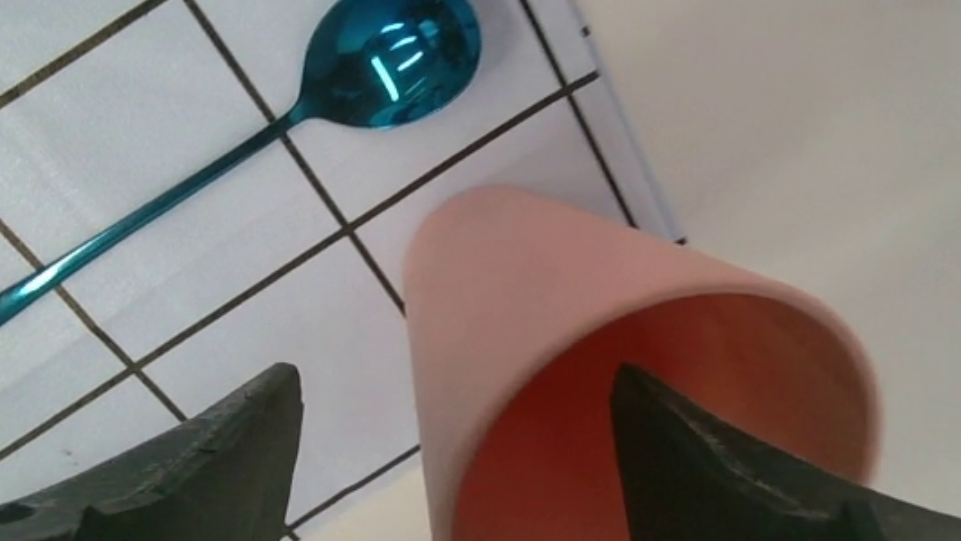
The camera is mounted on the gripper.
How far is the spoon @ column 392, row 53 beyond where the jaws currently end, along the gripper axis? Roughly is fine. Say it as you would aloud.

Eighty-six millimetres.

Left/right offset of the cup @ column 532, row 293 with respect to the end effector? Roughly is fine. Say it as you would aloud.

Fifteen millimetres right.

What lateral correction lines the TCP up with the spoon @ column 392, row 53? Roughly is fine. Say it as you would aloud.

Sixteen millimetres left.

